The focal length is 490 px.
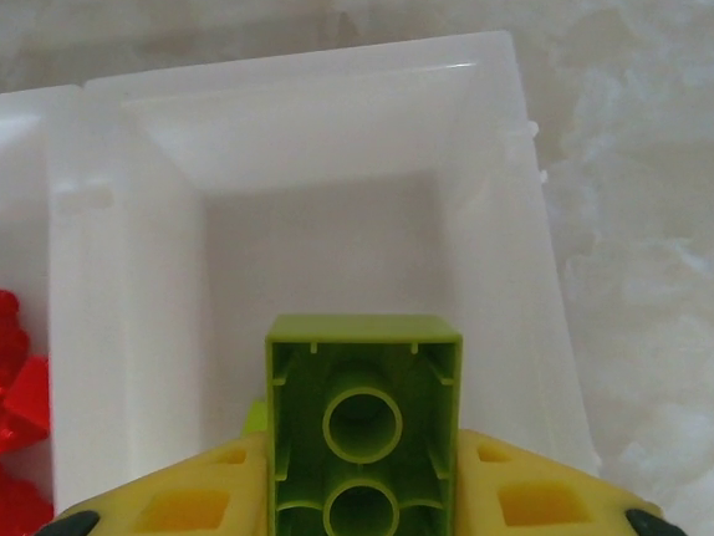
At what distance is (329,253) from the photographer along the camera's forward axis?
0.668ft

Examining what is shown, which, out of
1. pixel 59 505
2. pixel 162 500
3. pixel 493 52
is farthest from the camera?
pixel 493 52

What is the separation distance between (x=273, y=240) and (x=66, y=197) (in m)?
0.087

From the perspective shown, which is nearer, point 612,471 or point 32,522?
point 32,522

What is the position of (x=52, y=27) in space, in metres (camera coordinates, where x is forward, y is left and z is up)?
(0.226, 0.143, 0.113)

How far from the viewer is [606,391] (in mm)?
196

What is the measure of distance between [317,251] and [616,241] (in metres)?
0.125

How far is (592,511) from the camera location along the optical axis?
6.3cm

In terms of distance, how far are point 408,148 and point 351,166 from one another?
0.025 meters

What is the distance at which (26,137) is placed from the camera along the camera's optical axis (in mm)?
140

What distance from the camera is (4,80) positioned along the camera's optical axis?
221 mm

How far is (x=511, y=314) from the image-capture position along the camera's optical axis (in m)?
0.137

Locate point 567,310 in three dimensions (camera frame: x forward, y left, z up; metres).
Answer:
(0.202, -0.086, -0.017)

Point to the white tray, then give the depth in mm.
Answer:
(501, 220), 136 mm

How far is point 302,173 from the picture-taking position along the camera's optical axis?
19.2 cm

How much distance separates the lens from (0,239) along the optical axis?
7.99 inches

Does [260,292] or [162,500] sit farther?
[260,292]

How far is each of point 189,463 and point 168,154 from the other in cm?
11.3
